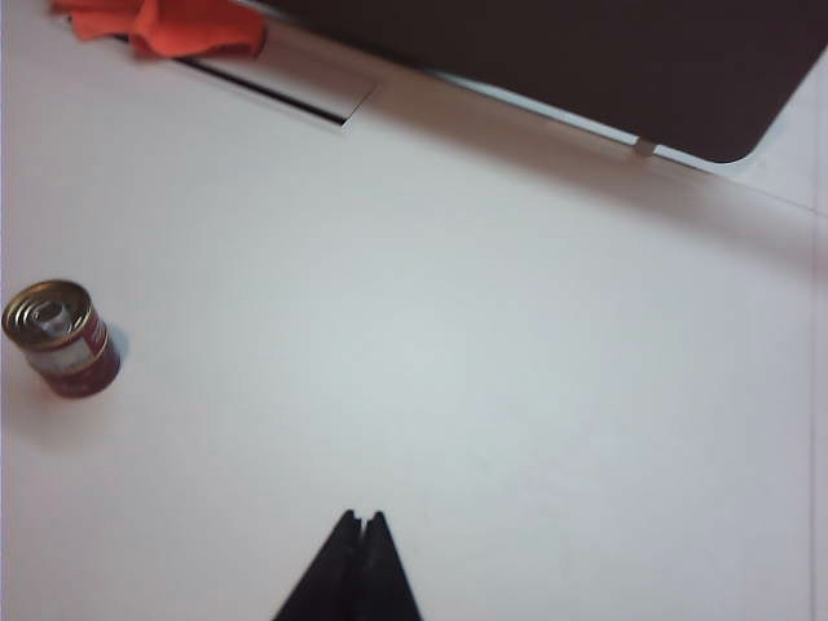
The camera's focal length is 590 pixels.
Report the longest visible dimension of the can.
8.8 centimetres

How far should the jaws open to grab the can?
5.3 centimetres

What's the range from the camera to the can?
39.1 centimetres

